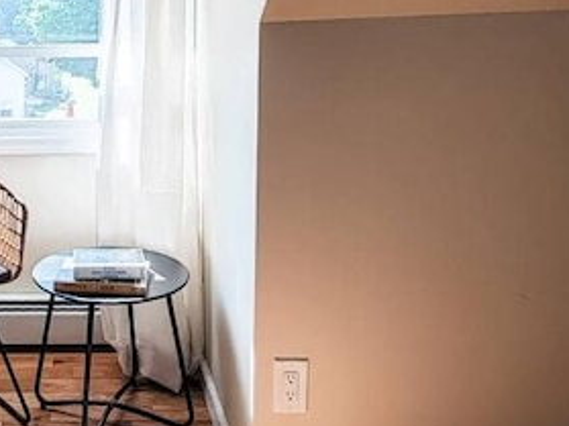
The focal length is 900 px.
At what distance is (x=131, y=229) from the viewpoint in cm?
300

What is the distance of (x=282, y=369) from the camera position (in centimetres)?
204

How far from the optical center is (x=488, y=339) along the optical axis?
2099 millimetres

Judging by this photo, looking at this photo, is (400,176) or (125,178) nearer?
(400,176)

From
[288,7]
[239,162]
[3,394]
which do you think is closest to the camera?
[288,7]

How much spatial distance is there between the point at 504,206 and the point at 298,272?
48 cm

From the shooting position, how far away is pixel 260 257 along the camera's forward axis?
202 centimetres

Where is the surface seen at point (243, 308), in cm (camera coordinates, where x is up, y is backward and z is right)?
(-24, -223, -10)

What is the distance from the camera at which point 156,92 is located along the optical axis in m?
2.96

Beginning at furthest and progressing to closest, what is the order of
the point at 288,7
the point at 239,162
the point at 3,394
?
the point at 3,394, the point at 239,162, the point at 288,7

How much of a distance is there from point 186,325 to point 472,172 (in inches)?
51.3

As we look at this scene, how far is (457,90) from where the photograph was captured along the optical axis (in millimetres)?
2021

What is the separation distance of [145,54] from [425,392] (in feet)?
4.89

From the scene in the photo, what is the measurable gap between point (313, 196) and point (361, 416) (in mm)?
517

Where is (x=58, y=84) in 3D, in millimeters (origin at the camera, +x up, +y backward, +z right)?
(466, -3216, -822)

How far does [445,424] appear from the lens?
2107 millimetres

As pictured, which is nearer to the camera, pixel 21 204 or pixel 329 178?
pixel 329 178

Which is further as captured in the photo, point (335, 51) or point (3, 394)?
point (3, 394)

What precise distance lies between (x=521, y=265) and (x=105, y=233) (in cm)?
146

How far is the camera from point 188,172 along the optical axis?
298 cm

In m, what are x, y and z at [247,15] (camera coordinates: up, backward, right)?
(0.47, -2.11, -0.09)

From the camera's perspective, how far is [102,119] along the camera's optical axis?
2.97 metres

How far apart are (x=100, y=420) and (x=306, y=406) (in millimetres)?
856
